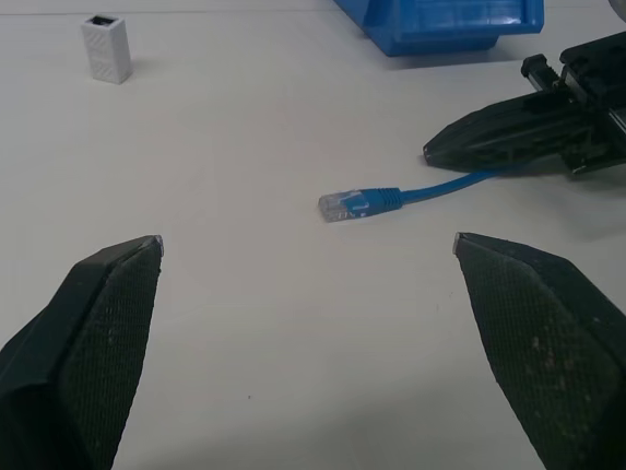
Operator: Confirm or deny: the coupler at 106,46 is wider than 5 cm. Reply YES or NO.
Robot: NO
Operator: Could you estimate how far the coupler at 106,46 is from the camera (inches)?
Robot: Roughly 9.4 in
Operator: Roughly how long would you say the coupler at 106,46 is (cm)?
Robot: Roughly 3.7 cm
